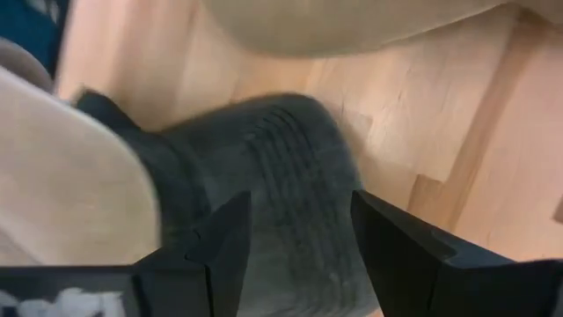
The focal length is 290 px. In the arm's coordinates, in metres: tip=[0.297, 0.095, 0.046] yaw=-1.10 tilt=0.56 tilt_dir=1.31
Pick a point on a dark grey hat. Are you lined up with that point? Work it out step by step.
Dark grey hat: pixel (281, 184)
Going straight down, the gripper lands at: (336, 195)
Error right in the picture: about -0.027 m
Error up in the picture: about 0.005 m
Picture right, in the arm's axes = (cos(yaw), sin(yaw)) = (cos(-1.10), sin(-1.10)) = (0.454, -0.891)
Picture up, in the arm's axes = (-sin(yaw), cos(yaw)) = (0.891, 0.454)
Move = error right * picture right + error up * picture up = -0.027 * (0.454, -0.891) + 0.005 * (0.891, 0.454) = (-0.008, 0.026) m
Goal = tip + move = (0.297, 0.095) + (-0.008, 0.026) = (0.289, 0.121) m
Distance to move = sqrt((-0.008)^2 + 0.026^2) = 0.027 m
Lined up (within 0.02 m)? 0.027 >= 0.02, so no
